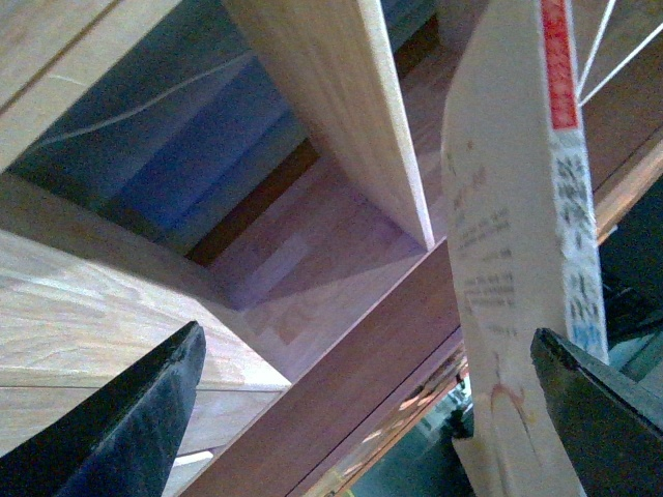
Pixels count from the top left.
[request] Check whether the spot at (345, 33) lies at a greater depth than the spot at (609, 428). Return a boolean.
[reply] True
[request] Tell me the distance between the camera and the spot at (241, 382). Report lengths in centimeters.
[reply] 53.3 cm
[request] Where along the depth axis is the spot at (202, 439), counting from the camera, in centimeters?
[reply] 57.9 cm
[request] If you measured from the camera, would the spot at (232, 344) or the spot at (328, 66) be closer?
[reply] The spot at (328, 66)
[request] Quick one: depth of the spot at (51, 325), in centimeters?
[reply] 32.9 cm
